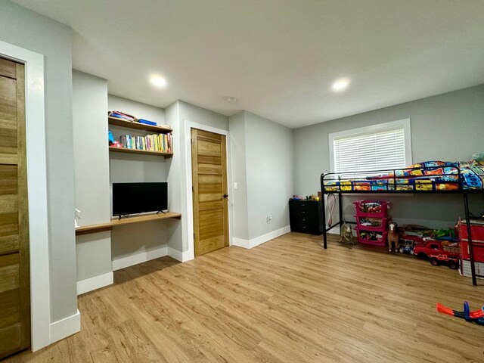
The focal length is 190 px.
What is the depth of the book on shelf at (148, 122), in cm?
285.4
